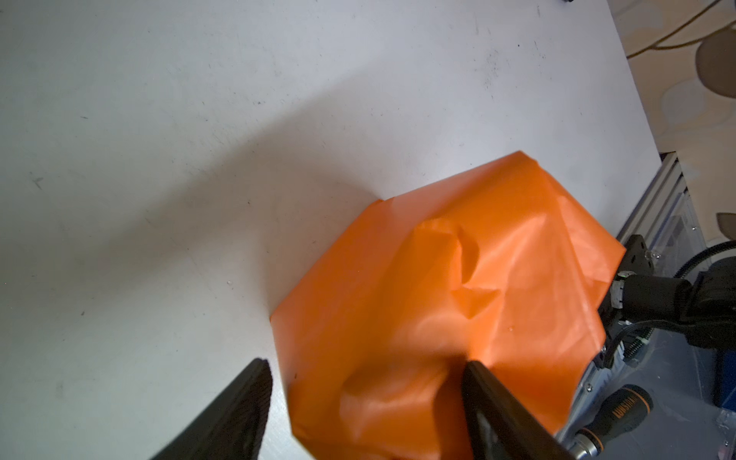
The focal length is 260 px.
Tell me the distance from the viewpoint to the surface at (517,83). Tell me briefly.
The surface at (517,83) sits 302mm from the camera.
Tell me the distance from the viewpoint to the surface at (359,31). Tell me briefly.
The surface at (359,31) sits 222mm from the camera.
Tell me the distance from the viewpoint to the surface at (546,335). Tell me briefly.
The surface at (546,335) sits 102mm from the camera.
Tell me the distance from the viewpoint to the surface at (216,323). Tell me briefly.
The surface at (216,323) sits 175mm from the camera.
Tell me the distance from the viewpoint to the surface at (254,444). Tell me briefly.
The surface at (254,444) sits 83mm from the camera.
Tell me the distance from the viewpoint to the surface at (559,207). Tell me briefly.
The surface at (559,207) sits 101mm from the camera.
